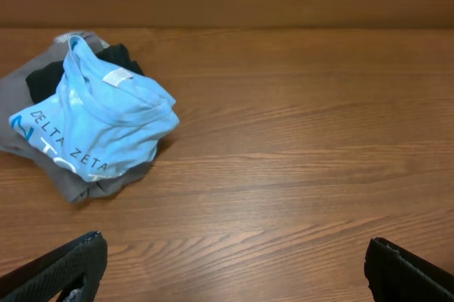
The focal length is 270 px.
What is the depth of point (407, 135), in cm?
66.2
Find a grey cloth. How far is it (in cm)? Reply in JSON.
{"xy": [4, 99], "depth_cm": 45.3}
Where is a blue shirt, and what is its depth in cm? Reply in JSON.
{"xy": [97, 126], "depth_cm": 40.9}
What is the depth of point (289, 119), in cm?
63.9
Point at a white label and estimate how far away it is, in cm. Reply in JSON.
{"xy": [118, 75], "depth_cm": 44.4}
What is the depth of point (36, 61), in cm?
46.7
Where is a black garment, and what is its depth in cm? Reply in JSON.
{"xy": [44, 79], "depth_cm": 45.0}
